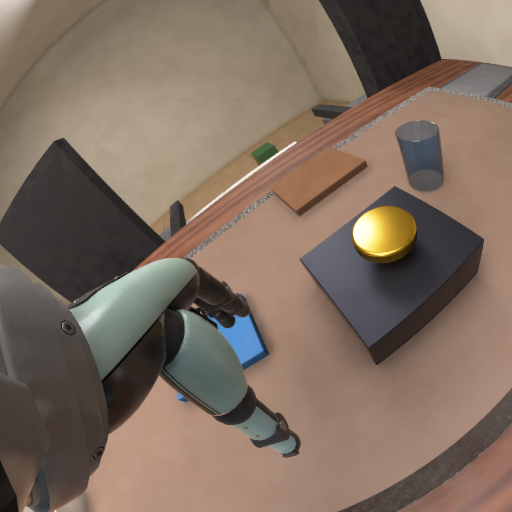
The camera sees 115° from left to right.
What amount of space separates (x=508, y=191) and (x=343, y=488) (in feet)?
1.48

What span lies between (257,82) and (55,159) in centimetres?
314.3

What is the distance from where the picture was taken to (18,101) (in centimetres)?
186.7

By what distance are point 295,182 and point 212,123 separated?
3075mm

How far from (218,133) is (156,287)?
353.3 centimetres

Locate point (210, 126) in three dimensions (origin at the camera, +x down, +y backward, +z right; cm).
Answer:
(-173.6, -307.6, -61.0)

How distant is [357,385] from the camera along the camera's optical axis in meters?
0.24

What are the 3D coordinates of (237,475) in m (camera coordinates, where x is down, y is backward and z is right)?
(0.264, -0.225, -0.022)

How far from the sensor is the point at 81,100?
2284mm

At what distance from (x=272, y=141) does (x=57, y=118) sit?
2945 millimetres

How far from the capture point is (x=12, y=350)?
2.6 centimetres

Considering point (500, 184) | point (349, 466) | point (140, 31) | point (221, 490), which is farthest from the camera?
point (140, 31)

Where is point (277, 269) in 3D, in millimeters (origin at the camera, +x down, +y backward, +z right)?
(22, -418, 35)

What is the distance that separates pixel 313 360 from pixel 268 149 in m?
2.44

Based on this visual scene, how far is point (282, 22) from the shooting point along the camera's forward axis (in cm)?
238.5

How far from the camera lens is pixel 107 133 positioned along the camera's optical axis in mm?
2660

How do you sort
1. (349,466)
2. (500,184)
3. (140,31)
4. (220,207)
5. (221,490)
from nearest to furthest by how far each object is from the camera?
(349,466)
(221,490)
(500,184)
(220,207)
(140,31)

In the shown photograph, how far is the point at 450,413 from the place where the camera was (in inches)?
6.30

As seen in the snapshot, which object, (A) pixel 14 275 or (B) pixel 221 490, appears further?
(B) pixel 221 490

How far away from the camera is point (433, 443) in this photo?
15.1 cm

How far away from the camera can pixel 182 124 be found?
2945 millimetres

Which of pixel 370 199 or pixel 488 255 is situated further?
pixel 370 199

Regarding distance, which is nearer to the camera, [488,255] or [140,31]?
[488,255]
